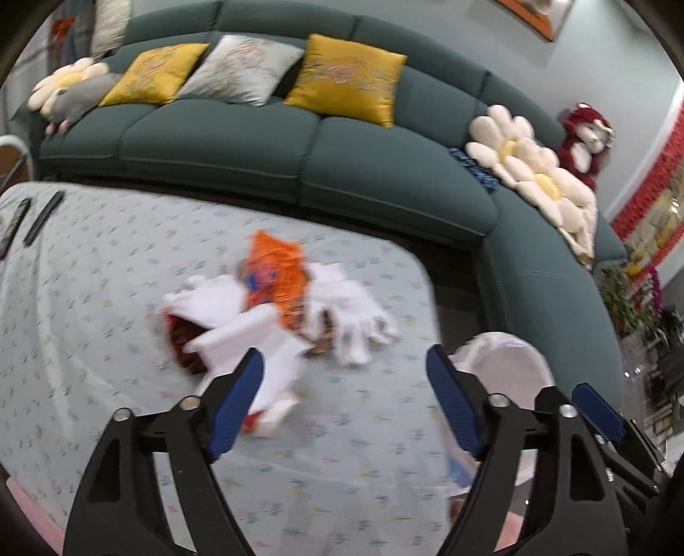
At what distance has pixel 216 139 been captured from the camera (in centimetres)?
65.4

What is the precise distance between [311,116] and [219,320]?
88.9cm

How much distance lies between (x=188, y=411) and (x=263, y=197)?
84.4 cm

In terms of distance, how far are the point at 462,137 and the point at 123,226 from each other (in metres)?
1.347

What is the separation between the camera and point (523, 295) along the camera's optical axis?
0.630 meters

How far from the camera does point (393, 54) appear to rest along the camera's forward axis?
82.3cm

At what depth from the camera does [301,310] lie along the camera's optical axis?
0.300 meters

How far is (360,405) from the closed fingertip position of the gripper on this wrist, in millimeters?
190

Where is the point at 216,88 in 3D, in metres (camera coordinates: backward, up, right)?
(-0.724, 0.718, -0.479)

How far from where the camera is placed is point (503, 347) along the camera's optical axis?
372mm

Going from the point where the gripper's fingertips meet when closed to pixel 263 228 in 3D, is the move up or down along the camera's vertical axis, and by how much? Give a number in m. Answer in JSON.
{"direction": "up", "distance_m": 0.114}

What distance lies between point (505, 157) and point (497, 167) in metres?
0.104

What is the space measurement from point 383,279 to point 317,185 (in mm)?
453

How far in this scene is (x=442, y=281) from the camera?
1.089m

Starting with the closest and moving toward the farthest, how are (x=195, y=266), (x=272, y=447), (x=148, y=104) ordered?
1. (x=272, y=447)
2. (x=195, y=266)
3. (x=148, y=104)

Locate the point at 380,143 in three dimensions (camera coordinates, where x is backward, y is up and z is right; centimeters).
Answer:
(-81.8, 46.4, 13.0)

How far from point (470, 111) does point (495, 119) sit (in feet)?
0.434

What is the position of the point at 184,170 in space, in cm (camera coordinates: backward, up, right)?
(-67.5, 34.1, -50.1)

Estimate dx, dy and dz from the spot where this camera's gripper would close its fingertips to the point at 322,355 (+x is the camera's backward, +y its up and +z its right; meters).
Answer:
(-0.177, -0.059, -0.024)

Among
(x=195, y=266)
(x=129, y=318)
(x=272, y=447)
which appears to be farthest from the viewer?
(x=195, y=266)

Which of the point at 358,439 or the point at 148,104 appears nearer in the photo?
the point at 358,439

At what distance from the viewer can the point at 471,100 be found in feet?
3.304

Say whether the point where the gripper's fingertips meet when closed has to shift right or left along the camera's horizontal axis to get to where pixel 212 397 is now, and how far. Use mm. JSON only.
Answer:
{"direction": "left", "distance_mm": 46}

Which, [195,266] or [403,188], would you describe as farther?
[403,188]

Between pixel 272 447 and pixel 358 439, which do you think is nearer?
pixel 272 447

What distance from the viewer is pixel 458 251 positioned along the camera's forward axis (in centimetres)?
113.5

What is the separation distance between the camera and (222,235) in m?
0.372
